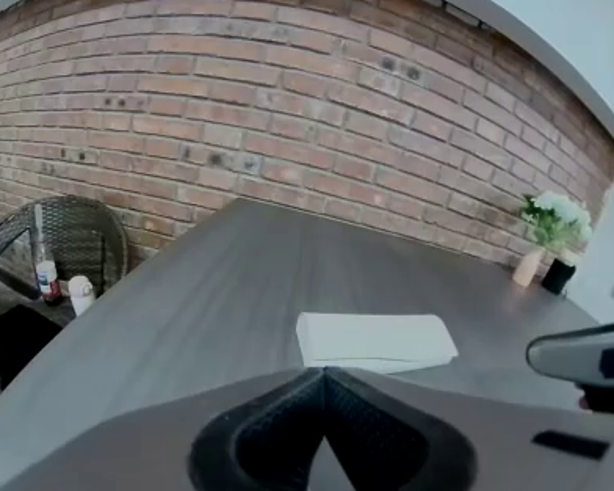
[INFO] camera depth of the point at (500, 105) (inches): 20
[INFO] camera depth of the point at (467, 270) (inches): 21
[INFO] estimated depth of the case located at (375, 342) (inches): 8
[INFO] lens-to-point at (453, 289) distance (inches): 16
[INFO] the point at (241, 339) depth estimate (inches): 8
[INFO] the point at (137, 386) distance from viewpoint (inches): 5
